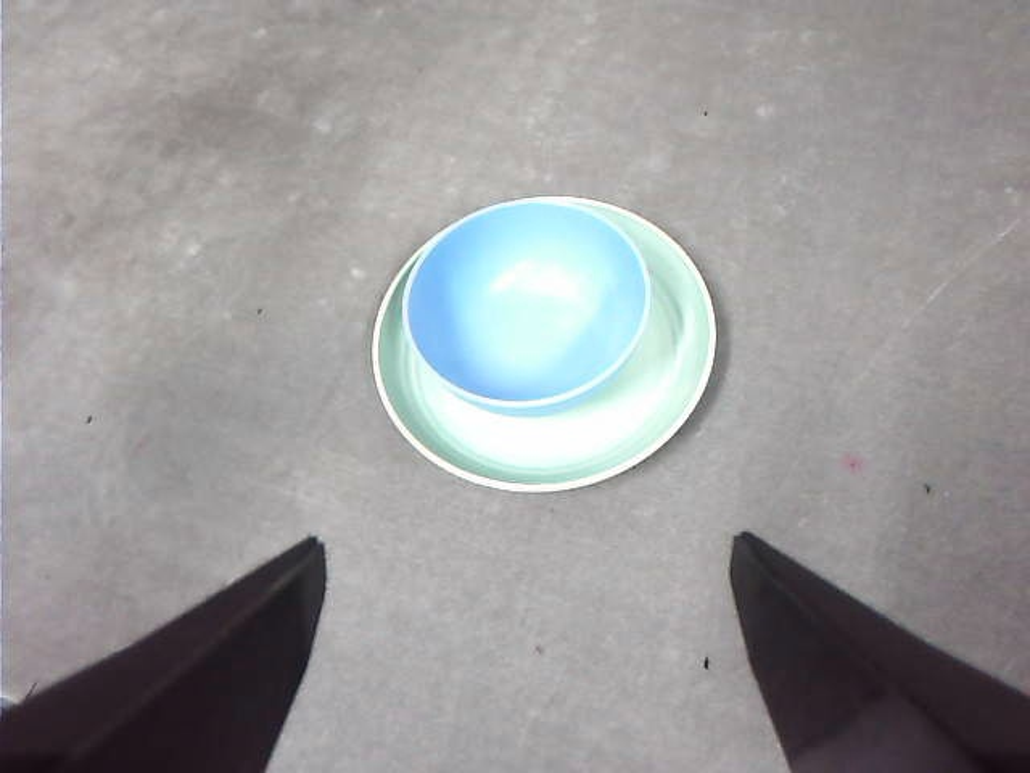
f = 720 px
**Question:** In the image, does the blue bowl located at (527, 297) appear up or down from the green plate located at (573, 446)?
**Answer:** up

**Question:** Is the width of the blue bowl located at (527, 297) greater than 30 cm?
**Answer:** no

